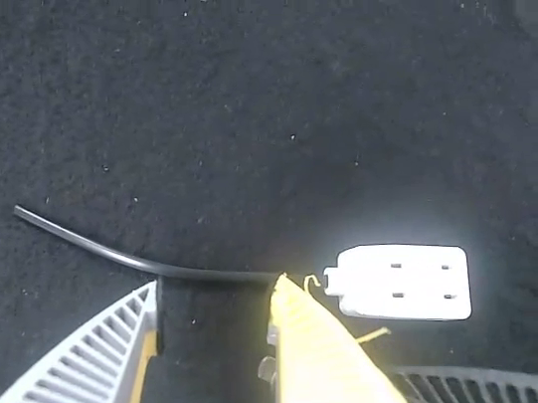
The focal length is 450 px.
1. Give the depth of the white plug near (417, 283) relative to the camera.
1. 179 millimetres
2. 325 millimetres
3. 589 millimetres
1
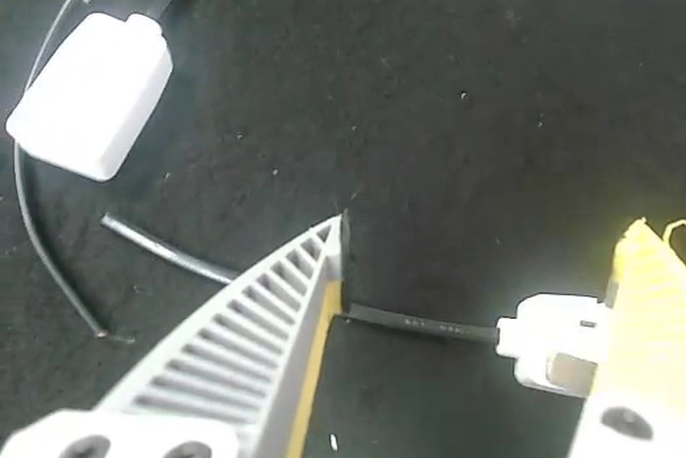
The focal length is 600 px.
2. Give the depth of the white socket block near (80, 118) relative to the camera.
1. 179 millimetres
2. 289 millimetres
1
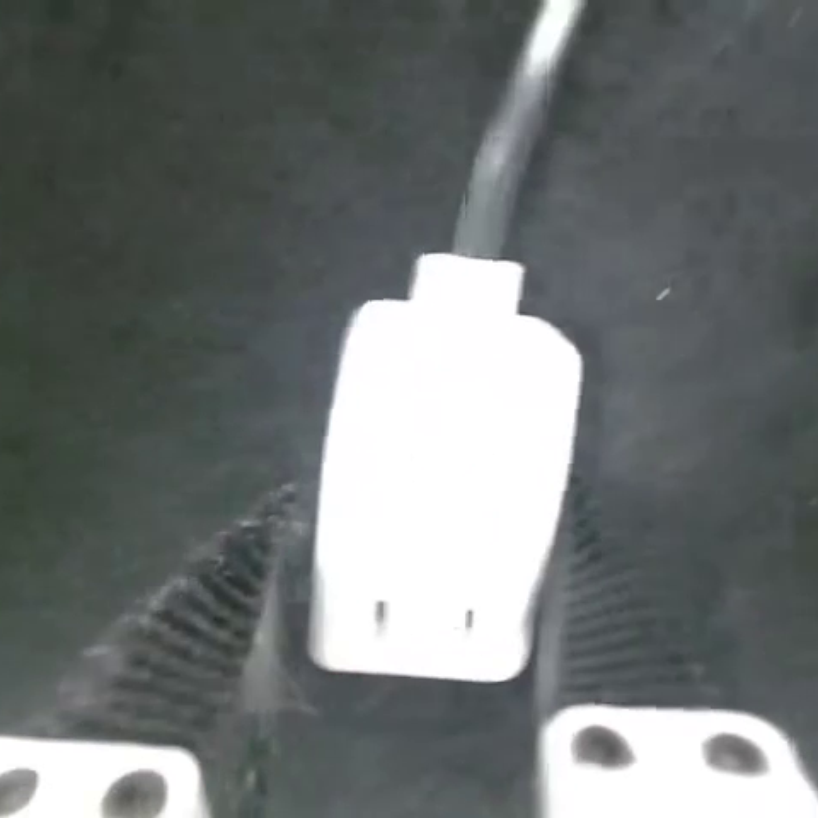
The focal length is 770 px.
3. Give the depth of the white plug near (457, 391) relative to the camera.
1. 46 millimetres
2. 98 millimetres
2
